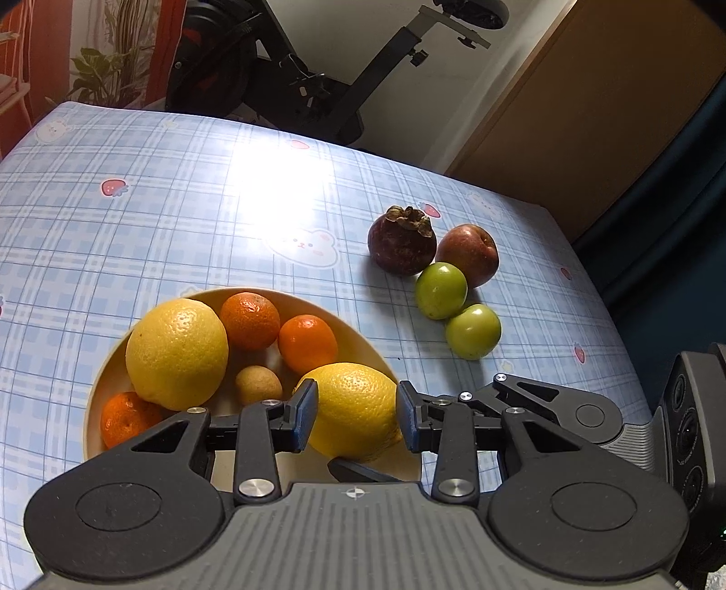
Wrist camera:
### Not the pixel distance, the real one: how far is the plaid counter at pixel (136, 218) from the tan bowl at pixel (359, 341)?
20.2 centimeters

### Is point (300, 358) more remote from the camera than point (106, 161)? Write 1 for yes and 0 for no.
0

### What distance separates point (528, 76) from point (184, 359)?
63.2 centimeters

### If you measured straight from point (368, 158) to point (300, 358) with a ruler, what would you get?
31.8 centimeters

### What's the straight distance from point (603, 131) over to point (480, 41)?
40.2 centimeters

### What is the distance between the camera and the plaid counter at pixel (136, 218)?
22.0 centimeters

